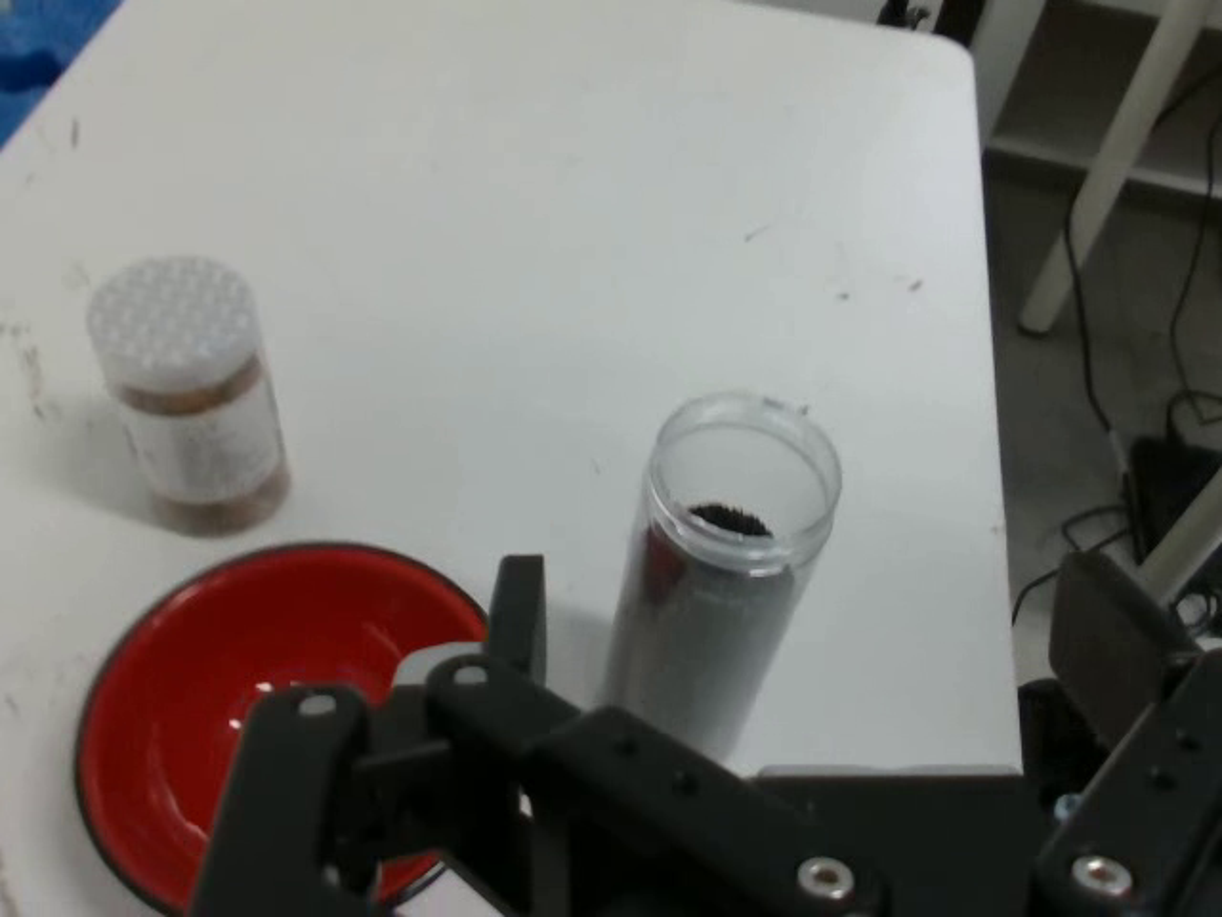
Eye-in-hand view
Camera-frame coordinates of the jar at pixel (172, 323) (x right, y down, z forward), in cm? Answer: (-17.4, -5.3, 46.1)
